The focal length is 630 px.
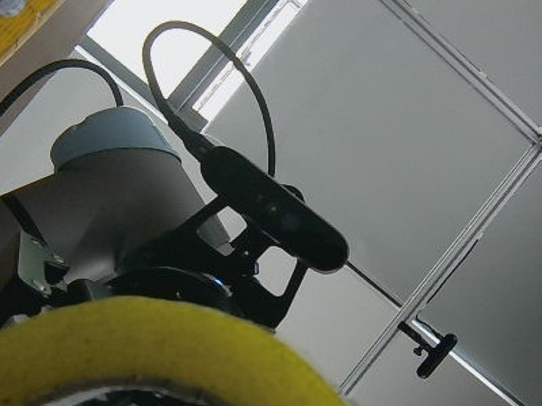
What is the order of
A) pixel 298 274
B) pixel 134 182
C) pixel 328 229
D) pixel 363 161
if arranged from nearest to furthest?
pixel 328 229 < pixel 298 274 < pixel 134 182 < pixel 363 161

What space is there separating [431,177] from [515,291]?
0.64 metres

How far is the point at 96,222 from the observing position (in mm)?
405

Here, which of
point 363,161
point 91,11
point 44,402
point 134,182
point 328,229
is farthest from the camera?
point 363,161

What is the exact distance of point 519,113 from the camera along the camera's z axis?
4.538 ft

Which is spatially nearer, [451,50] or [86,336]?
[86,336]

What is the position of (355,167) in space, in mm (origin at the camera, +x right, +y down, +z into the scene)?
(369, -156, 2738)

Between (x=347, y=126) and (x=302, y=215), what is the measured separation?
97.52 inches

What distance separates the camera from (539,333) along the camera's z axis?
2.75 meters

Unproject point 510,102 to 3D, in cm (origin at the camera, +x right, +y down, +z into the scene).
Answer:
(53.0, -22.4, 138.1)

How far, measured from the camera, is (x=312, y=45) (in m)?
2.73

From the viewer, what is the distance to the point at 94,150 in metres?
0.43

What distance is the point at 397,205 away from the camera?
9.011 feet

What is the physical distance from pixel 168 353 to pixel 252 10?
2.85 m

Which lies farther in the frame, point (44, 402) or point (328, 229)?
point (328, 229)

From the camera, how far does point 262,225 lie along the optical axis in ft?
1.01

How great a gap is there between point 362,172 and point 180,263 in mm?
2451

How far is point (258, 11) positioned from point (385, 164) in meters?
0.87

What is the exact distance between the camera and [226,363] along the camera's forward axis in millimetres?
114

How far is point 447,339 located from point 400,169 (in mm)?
1503

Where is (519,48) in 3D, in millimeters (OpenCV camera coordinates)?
(1094, -683, 2755)

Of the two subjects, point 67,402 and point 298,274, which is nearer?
point 67,402

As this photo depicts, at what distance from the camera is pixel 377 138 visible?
274.3cm
